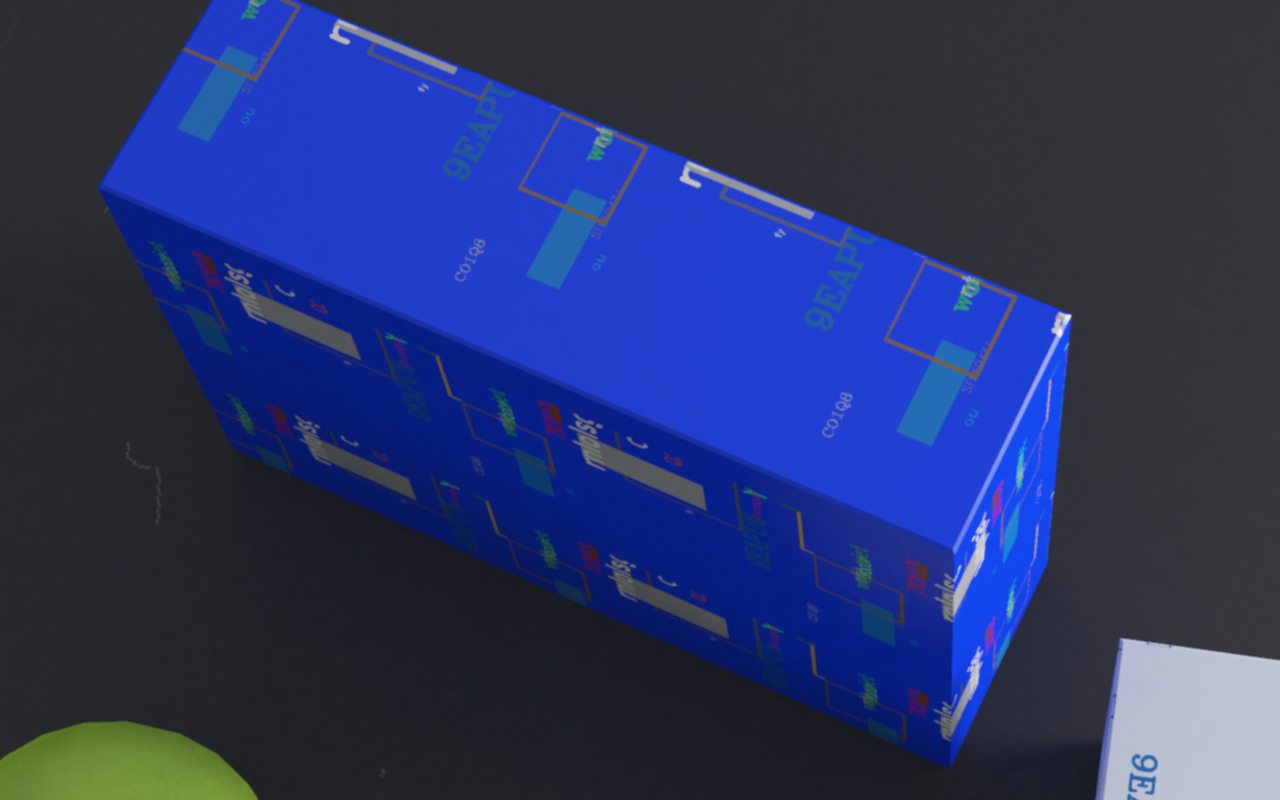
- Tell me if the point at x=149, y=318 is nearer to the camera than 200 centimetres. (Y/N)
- Y
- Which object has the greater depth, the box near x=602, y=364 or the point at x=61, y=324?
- the point at x=61, y=324
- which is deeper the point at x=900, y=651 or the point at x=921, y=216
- the point at x=921, y=216
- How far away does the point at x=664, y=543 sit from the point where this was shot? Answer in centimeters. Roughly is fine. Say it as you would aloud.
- seventy-four centimetres
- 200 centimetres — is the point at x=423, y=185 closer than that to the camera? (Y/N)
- Y
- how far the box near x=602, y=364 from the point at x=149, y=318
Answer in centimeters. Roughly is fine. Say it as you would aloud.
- twenty-two centimetres
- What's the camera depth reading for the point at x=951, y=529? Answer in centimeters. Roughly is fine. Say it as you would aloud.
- sixty-six centimetres
